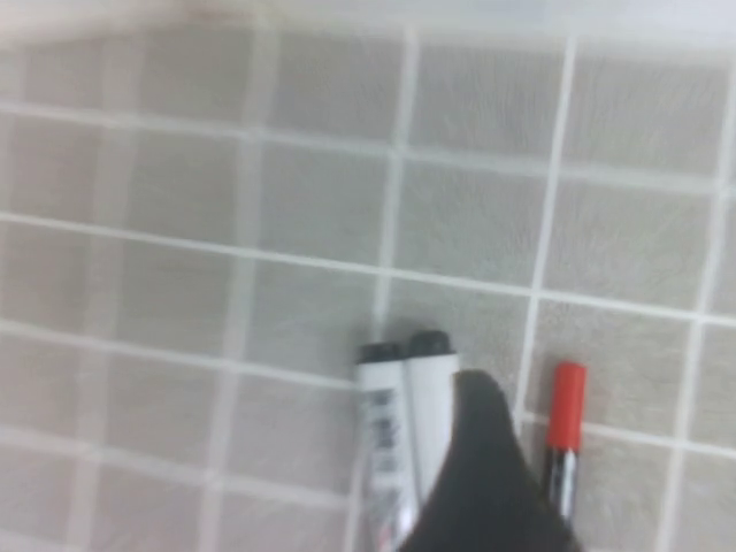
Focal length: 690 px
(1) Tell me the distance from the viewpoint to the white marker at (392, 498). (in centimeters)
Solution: 22.9cm
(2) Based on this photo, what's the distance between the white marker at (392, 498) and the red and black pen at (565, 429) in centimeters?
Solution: 6.0cm
